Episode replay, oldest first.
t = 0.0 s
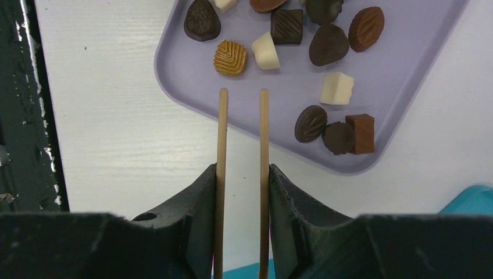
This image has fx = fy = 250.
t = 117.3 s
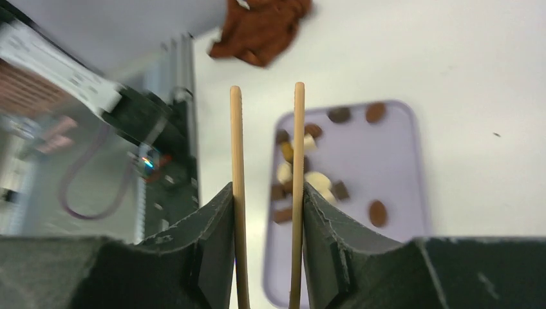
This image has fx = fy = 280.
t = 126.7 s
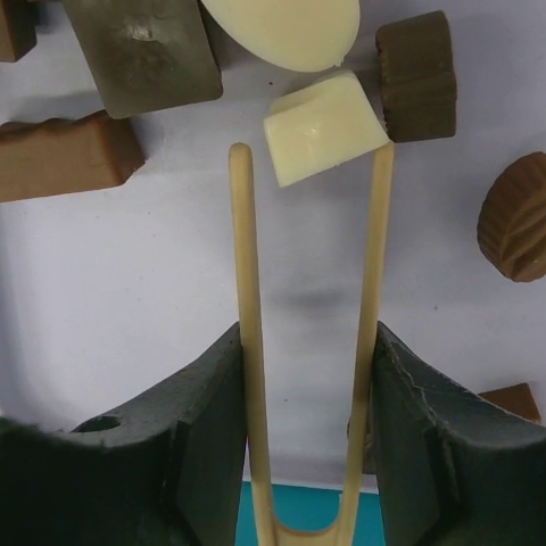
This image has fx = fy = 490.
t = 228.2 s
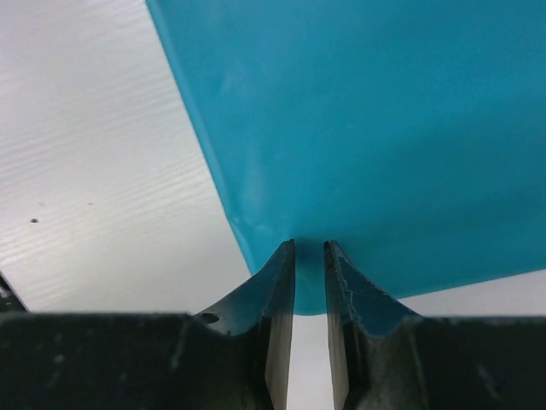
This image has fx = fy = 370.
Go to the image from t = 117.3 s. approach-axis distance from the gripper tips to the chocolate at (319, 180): 0.15 m
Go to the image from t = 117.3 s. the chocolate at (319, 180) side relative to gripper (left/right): right
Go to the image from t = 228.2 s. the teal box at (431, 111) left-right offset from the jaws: 0.06 m to the right
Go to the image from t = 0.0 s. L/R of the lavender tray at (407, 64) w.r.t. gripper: right
